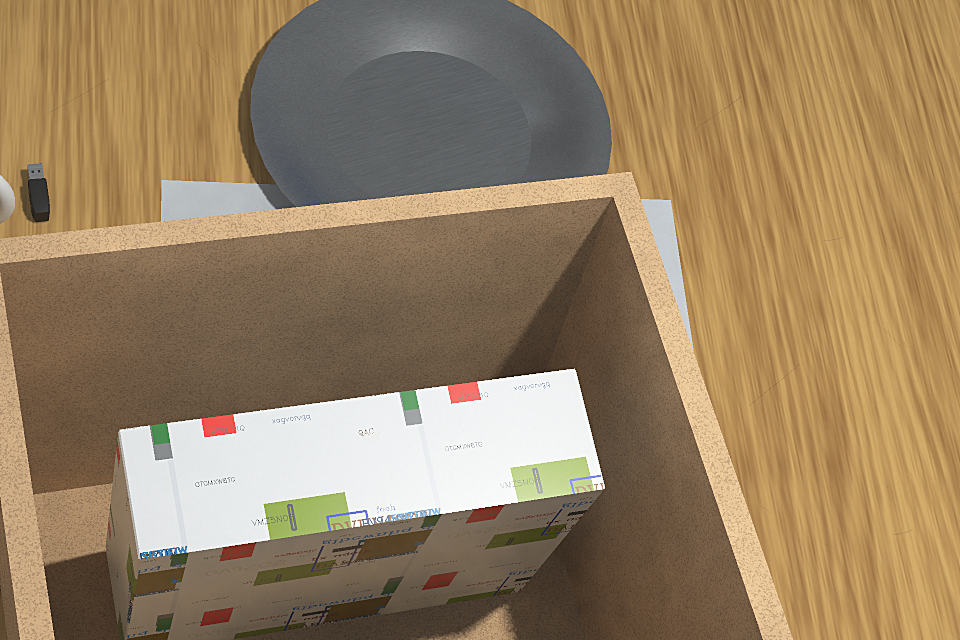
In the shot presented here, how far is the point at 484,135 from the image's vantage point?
3.867ft

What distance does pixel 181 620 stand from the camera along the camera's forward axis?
0.926m

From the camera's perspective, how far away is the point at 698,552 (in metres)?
0.848

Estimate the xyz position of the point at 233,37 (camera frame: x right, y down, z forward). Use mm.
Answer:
(-150, -172, 1191)

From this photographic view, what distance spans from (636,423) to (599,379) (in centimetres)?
4.9

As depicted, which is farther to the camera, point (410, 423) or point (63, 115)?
point (63, 115)

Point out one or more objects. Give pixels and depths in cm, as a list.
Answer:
- box (345, 507): 84.3 cm
- plug (38, 193): 109.4 cm

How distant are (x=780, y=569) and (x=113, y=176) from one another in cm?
43.5

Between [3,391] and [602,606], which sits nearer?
[3,391]

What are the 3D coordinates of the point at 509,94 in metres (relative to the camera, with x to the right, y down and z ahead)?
(0.018, -0.138, 1.199)

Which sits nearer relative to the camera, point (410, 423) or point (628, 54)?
point (410, 423)

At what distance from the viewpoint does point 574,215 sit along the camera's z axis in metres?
0.903

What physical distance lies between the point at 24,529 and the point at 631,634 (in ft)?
1.045

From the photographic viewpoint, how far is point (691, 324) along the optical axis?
3.729 feet

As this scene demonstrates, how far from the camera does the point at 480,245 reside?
0.905 metres

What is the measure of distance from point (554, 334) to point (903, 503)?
0.242 m

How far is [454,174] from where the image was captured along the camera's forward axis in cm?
115.9

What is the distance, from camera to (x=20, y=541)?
0.759 m
